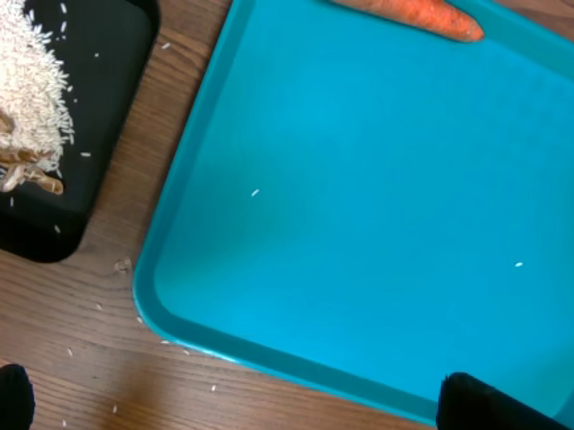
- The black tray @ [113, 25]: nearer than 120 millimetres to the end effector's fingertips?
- no
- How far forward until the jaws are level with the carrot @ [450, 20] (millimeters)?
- 237 millimetres
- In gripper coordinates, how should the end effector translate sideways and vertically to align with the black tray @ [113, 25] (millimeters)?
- 80 millimetres to the left, then 75 millimetres up
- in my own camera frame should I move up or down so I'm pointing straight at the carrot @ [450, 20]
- up
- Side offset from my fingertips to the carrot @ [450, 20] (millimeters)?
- 138 millimetres to the right
